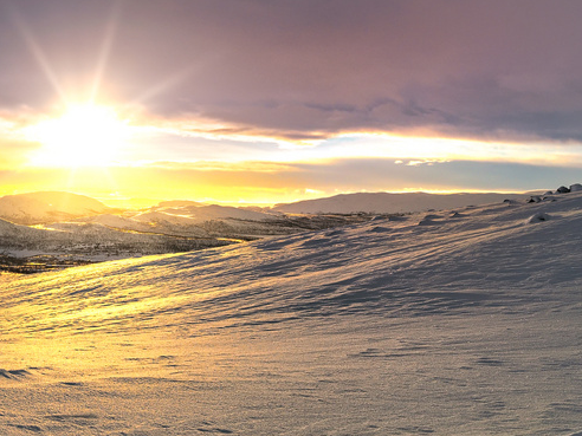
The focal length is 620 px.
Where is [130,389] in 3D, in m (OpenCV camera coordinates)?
(-1.20, 1.28, 4.55)

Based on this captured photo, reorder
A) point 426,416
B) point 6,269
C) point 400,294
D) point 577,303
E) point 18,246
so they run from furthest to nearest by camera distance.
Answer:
point 18,246
point 6,269
point 400,294
point 577,303
point 426,416

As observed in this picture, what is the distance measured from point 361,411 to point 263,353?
251 cm

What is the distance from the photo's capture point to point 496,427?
3413 mm

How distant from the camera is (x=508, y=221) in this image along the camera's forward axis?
50.0 feet

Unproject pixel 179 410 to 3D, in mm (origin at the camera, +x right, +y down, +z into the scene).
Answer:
(-720, 1232, 3912)

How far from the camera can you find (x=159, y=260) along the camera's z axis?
18.3 meters

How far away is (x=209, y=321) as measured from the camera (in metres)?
9.06

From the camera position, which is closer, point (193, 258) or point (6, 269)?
point (193, 258)

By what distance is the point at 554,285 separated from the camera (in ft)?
28.2

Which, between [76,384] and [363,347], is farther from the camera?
[363,347]

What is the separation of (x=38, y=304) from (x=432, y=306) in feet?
28.6

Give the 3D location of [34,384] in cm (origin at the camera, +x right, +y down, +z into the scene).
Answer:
(-199, 129, 471)

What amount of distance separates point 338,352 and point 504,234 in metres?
7.65

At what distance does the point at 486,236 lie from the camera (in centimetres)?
1276

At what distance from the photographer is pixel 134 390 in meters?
4.50

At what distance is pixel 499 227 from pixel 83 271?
11677mm

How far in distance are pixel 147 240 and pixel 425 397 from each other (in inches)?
2801

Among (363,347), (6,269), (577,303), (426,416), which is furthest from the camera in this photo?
(6,269)

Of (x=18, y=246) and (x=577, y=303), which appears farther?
(x=18, y=246)

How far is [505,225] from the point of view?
47.3 ft

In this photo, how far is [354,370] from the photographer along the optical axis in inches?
200

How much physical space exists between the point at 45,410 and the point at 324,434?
185 cm
